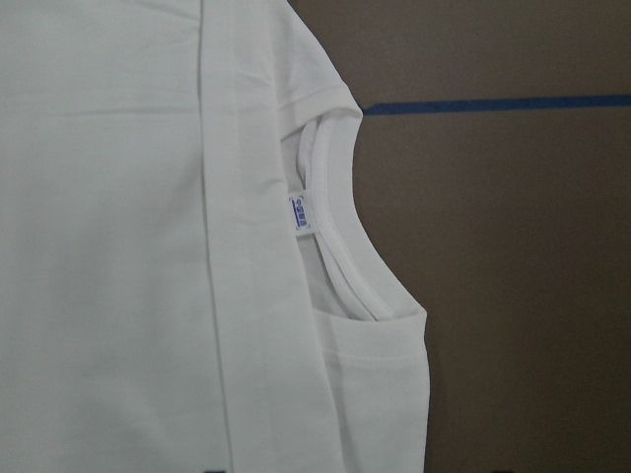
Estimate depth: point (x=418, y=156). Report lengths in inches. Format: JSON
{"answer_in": 12.5}
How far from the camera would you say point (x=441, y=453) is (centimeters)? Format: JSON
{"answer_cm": 25.0}
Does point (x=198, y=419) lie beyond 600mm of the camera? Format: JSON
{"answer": false}
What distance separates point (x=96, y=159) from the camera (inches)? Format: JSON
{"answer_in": 11.6}
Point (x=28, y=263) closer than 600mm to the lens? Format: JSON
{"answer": true}
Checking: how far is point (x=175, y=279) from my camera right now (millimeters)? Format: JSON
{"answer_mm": 273}
